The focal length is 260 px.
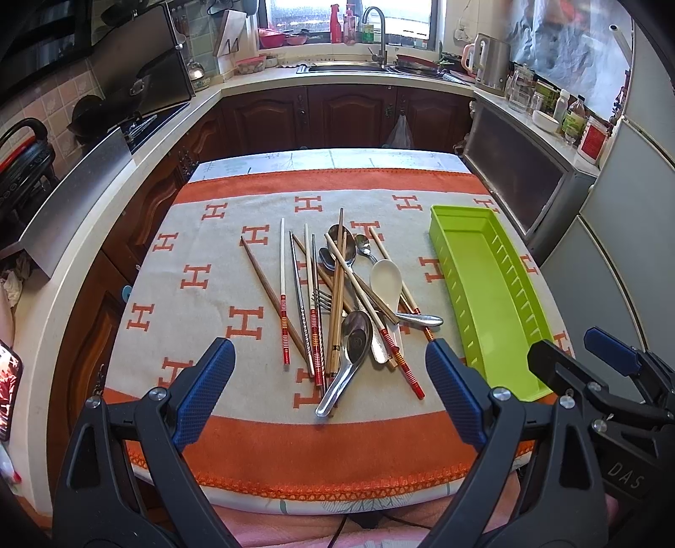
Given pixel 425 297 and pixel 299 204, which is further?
pixel 299 204

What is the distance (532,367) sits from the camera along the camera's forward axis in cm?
9.7

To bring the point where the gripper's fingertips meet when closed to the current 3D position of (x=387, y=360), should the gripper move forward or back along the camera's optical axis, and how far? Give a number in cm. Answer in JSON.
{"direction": "forward", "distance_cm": 13.1}

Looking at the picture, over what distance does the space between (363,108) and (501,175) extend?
618mm

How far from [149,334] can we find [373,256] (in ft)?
1.106

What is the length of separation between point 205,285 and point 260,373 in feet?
0.504

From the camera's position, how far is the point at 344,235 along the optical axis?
1.186 feet

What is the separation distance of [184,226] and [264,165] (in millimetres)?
229

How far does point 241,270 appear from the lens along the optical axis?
1.152 ft

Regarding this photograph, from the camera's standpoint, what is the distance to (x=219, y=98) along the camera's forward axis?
0.790m

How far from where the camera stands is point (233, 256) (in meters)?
0.369

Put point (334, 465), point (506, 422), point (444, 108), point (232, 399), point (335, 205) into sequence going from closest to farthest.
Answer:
point (506, 422) < point (334, 465) < point (232, 399) < point (335, 205) < point (444, 108)

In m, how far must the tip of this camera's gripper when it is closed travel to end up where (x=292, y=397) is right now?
0.161

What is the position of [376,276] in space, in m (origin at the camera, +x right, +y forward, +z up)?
(0.057, 0.317, -0.015)

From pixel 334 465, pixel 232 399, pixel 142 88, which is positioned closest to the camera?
pixel 334 465

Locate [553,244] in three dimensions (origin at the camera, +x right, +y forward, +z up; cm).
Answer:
(74.0, 62.4, 6.5)

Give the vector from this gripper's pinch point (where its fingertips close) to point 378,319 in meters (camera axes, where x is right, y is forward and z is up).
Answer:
(0.054, 0.156, -0.028)

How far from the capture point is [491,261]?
352 millimetres

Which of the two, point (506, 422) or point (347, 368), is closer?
point (506, 422)

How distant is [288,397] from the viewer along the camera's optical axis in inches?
9.66

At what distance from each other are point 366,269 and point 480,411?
291 mm

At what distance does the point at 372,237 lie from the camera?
38.7 centimetres

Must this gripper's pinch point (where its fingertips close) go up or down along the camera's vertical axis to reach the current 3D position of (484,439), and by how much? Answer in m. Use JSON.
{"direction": "down", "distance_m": 0.018}

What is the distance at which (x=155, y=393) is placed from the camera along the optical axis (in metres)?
0.067

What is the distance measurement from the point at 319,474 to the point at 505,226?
0.488 meters

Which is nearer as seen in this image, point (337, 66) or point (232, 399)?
point (232, 399)

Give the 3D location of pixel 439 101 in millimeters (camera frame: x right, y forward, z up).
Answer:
(473, 890, 707)
